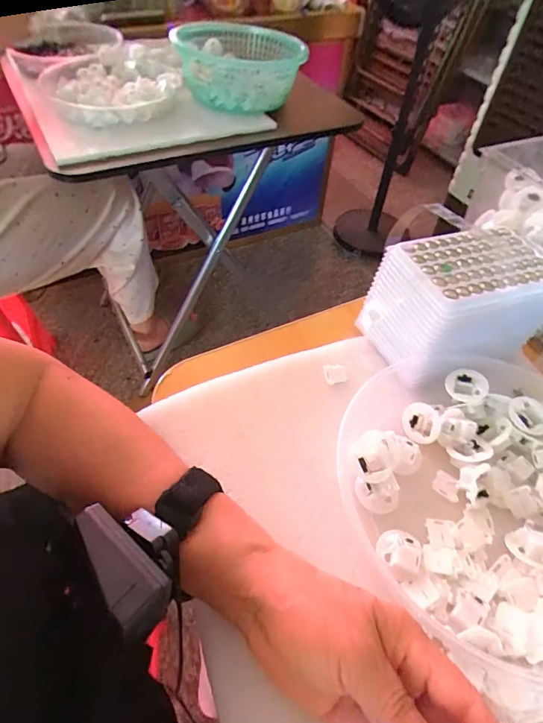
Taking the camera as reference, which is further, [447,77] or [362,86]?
[362,86]

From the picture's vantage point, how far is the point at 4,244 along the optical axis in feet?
2.639

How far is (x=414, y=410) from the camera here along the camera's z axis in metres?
0.356

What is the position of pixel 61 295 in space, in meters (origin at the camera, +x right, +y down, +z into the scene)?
(-0.673, -0.212, 1.384)

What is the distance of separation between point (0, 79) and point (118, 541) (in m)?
1.187

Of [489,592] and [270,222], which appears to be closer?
[489,592]

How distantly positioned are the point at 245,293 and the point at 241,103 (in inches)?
29.47

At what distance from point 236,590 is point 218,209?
4.580 feet

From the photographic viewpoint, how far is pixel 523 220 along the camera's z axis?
16.63 inches

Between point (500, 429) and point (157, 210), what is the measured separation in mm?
1260

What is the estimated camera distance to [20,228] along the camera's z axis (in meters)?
0.827

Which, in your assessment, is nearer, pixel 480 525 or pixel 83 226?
pixel 480 525

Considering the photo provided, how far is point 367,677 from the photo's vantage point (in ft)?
0.675

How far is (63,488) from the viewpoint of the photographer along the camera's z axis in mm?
278

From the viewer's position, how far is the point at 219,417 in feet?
1.160

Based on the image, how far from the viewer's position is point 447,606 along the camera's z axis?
27.4 centimetres

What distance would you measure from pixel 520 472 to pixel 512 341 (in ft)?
0.401

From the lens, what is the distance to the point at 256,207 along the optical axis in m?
1.773

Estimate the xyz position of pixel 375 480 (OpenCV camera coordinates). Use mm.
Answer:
(76, 87, 316)

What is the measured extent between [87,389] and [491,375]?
34.0cm

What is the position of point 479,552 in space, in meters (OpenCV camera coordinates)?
(0.144, 0.133, 0.300)

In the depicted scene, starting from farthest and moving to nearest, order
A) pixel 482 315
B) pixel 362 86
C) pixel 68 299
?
pixel 362 86
pixel 68 299
pixel 482 315

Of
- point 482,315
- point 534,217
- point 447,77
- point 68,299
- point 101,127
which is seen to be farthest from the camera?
point 447,77
